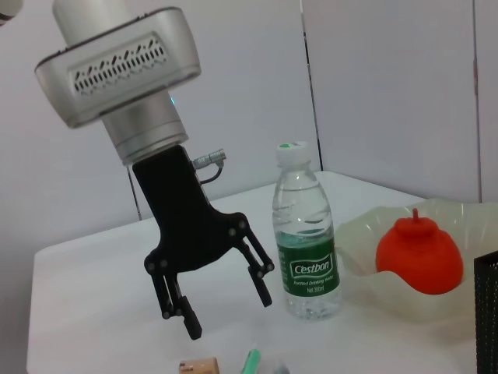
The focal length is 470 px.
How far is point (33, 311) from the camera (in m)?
0.60
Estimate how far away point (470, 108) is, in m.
0.65
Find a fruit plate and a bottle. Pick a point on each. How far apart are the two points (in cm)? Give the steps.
Fruit plate: pixel (471, 224), depth ~ 55.7 cm
Bottle: pixel (303, 226), depth ~ 45.1 cm
Difference in the image plane ~ 20.7 cm
Depth difference = 55.7 - 45.1 = 10.6 cm
Straight-line distance = sqrt(difference in the image plane**2 + depth difference**2) = sqrt(20.7**2 + 10.6**2) = 23.3 cm
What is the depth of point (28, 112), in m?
0.80
